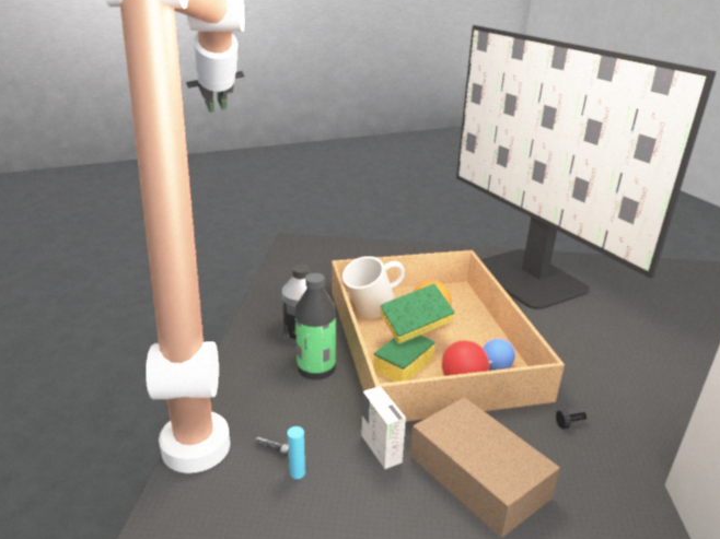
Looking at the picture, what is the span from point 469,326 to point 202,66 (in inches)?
26.06

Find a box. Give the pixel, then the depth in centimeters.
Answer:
(383, 426), 80.4 centimeters

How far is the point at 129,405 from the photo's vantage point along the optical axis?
197.8cm

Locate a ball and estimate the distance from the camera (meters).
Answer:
(499, 354), 0.990 meters

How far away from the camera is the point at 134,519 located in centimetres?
74.9

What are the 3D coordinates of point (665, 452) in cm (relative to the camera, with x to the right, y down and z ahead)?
(44.8, 26.8, 86.9)

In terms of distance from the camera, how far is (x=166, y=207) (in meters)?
0.696

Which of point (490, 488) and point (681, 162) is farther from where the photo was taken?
point (681, 162)

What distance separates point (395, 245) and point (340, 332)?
1.298 feet

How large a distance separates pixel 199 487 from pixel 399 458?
0.274 meters

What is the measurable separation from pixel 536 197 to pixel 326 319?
556mm

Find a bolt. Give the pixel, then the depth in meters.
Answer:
(567,418), 0.893 meters

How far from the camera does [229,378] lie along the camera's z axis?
997 millimetres

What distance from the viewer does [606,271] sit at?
135.9cm

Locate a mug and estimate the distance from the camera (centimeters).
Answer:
(373, 292), 110.6 centimeters

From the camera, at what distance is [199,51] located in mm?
976

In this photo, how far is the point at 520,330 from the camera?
1.058 meters

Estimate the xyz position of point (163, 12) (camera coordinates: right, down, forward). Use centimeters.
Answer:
(-20.7, -27.1, 64.3)

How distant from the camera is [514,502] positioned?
0.715 metres
